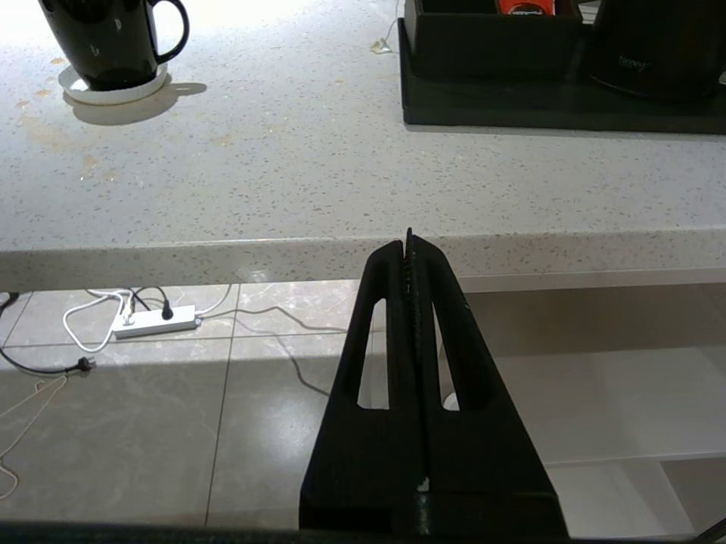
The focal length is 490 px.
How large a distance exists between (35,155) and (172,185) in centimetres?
12.6

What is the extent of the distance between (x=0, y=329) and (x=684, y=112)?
162.0cm

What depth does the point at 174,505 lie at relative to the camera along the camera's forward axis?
1071 millimetres

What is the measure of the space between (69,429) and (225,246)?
1.131 metres

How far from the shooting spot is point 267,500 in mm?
1075

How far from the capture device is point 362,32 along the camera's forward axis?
53.8 cm

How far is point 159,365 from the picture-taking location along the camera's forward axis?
4.233 ft

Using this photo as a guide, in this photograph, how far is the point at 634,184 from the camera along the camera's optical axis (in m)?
0.353

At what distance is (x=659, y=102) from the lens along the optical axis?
1.493 feet

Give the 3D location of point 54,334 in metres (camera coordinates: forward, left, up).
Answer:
(1.347, 0.850, -0.173)

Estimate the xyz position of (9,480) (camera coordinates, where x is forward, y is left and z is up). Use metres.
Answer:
(1.103, 0.802, -0.473)

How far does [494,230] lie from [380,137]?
126 mm

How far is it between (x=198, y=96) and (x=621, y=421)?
623 mm

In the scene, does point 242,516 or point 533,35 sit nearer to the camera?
point 533,35

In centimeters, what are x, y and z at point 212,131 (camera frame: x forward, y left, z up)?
(39.7, 12.2, 11.4)

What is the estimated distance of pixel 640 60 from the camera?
450 mm

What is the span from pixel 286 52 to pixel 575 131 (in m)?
0.294

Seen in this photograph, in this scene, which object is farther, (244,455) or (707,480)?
(244,455)

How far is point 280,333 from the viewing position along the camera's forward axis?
1368 mm

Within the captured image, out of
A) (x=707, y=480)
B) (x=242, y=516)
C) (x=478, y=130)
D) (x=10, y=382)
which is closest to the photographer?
(x=478, y=130)

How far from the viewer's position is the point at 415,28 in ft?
1.527

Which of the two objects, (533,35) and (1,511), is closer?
(533,35)

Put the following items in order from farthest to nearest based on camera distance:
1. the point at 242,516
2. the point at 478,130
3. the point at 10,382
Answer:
1. the point at 10,382
2. the point at 242,516
3. the point at 478,130
